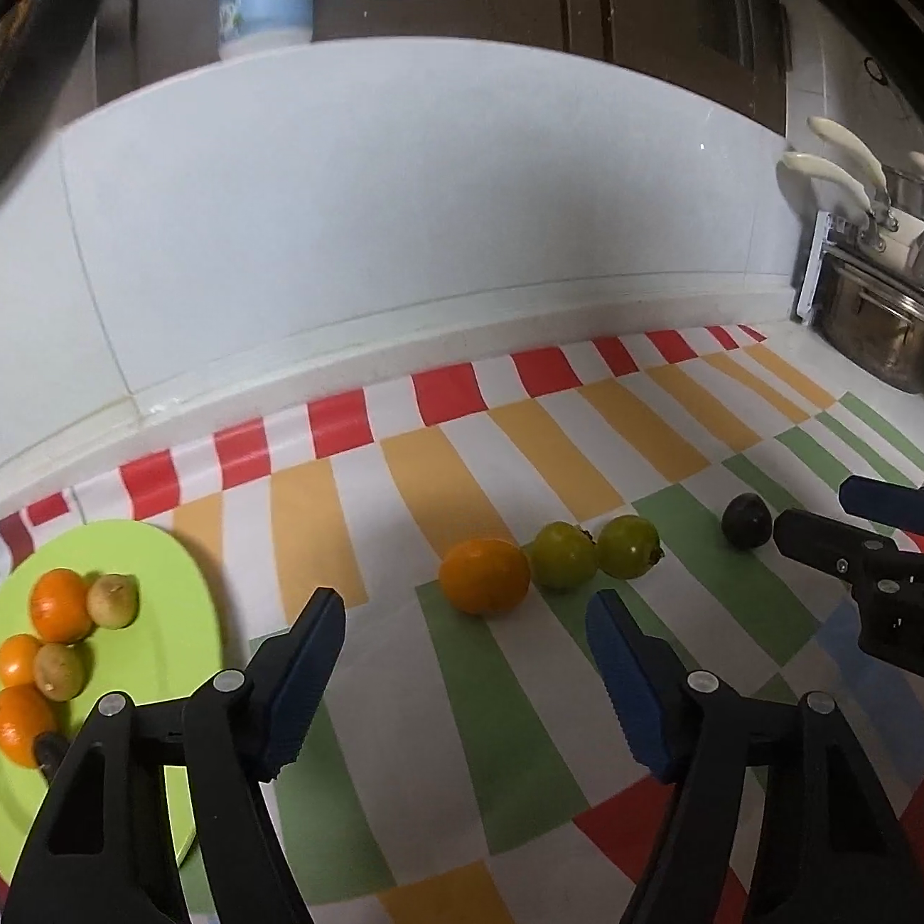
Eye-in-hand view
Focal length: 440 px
Going by the photo, to move the striped cloth near (x=463, y=777) to where the lime-green plate near (x=168, y=652) is, would you go right or left?
left
Which side of the image would the lime-green plate near (x=168, y=652) move toward on its way to the orange fruit near (x=483, y=576), the left or the right?
right
is the orange fruit near (x=483, y=576) less than 2.5 centimetres across
no
Where is the striped cloth near (x=463, y=777) vertically in the frame compared to the orange fruit near (x=483, y=576), up or down?
down
